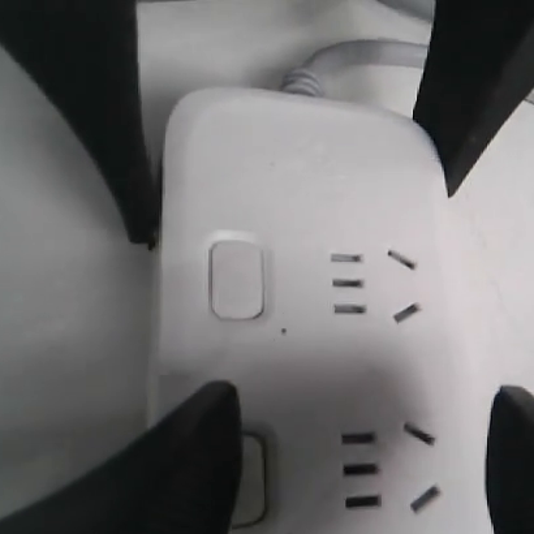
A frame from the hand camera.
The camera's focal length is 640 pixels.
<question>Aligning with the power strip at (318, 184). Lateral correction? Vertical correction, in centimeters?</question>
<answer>left by 1.0 cm, up by 4.2 cm</answer>
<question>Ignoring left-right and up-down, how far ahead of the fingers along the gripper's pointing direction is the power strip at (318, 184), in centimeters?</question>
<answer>5.5 cm</answer>
